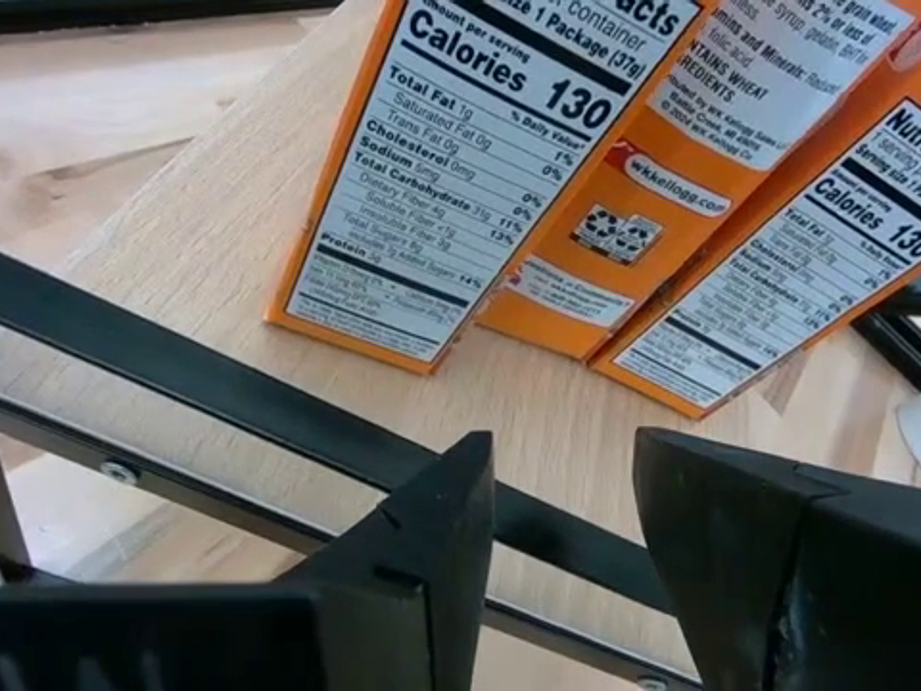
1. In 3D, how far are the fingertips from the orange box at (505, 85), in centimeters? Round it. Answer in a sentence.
The orange box at (505, 85) lies roughly 6cm from the fingertips.
